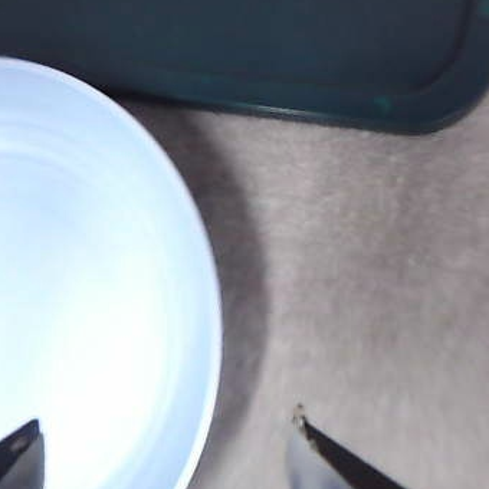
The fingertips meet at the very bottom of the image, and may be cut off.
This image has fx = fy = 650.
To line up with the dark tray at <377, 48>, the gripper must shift right.
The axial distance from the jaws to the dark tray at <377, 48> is 12.5 centimetres.
